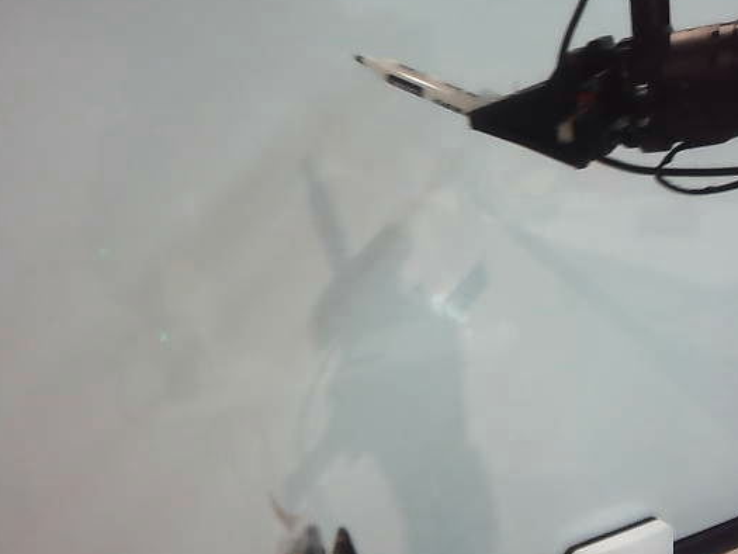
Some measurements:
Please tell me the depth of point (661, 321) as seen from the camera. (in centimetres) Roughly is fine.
about 65 centimetres

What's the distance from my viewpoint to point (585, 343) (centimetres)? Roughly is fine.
about 63 centimetres

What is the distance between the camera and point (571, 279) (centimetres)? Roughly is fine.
about 61 centimetres

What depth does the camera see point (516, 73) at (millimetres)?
about 547 millimetres

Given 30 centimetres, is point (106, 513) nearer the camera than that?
no

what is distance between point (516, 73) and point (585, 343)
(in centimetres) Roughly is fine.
about 27 centimetres

